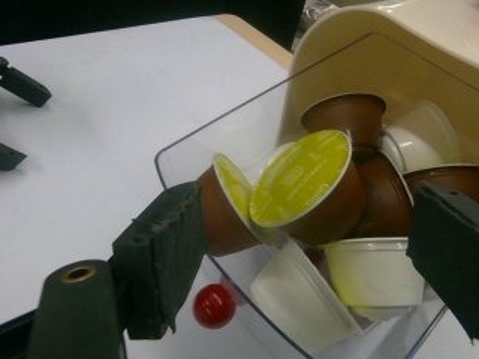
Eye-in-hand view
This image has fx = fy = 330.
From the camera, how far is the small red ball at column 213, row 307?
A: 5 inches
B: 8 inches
A
